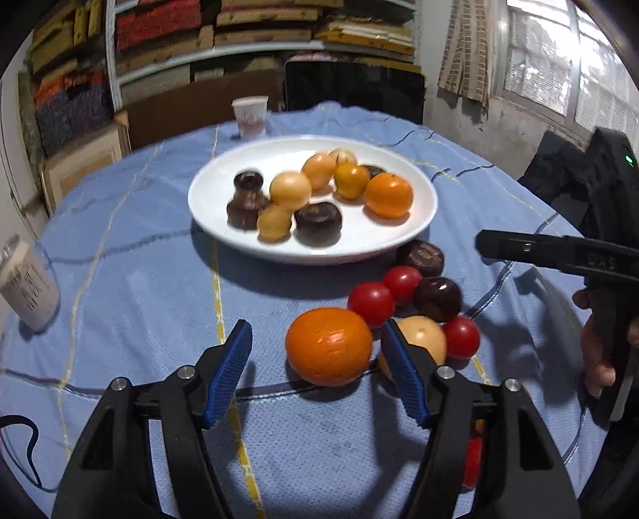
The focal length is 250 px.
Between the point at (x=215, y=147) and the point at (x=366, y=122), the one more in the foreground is the point at (x=215, y=147).
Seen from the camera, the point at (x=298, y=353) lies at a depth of 114 mm.
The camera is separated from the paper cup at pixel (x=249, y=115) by 401 mm.
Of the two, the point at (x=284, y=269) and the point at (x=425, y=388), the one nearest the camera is the point at (x=425, y=388).
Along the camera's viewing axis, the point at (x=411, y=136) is 423 mm out.
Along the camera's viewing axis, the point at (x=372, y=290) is 145 mm out.
